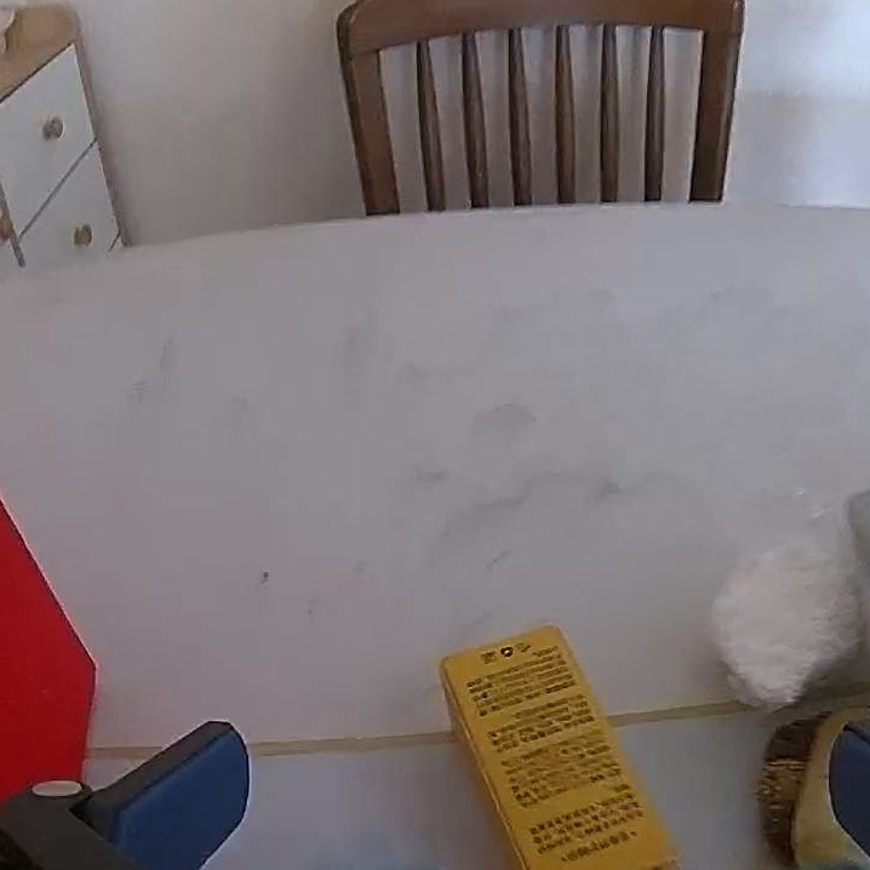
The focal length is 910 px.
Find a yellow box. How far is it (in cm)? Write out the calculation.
Pixel: (581, 824)
Edges: (495, 809), (622, 755)
Size in the image = sqrt((622 - 495)^2 + (809 - 755)^2) = 138 px
Real size ≈ 3.0 cm
Depth = focal length * real size / size in the image = 910 * 3.0 / 138 = 19.8 cm
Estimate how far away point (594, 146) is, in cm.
102.8
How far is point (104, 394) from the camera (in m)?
0.35
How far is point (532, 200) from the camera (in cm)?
106.5
